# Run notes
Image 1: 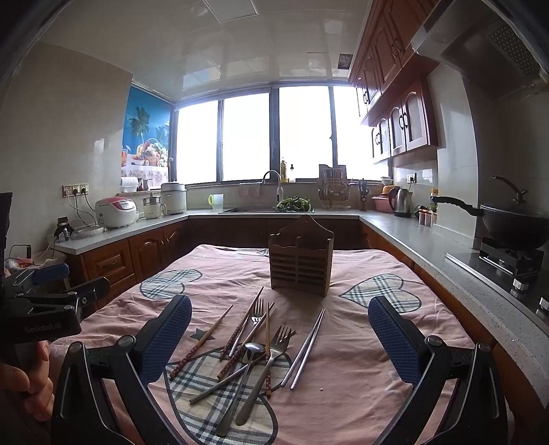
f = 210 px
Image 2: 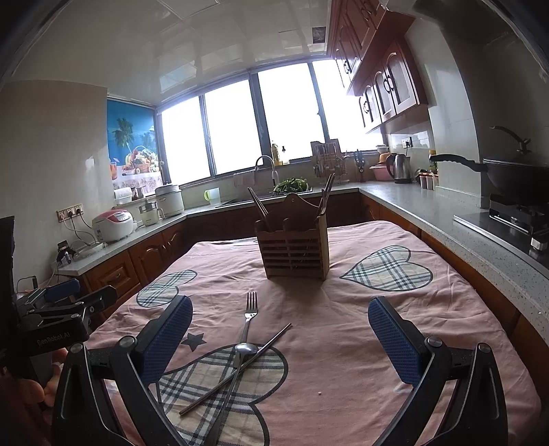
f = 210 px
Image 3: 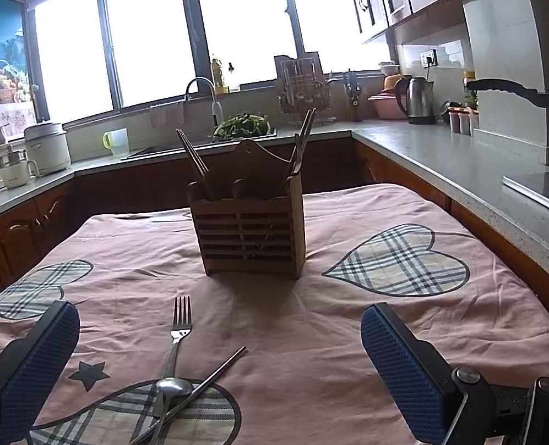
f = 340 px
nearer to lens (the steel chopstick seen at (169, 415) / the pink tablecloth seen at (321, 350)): steel chopstick
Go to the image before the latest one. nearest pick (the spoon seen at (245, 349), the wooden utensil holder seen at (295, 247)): spoon
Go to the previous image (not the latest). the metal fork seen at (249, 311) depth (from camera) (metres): 0.38
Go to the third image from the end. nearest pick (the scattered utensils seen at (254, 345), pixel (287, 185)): scattered utensils seen at (254, 345)
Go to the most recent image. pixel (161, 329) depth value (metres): 0.38
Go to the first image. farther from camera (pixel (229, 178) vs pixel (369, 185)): pixel (229, 178)
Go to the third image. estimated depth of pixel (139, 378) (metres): 0.29
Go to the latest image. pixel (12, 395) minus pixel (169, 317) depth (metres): -0.34
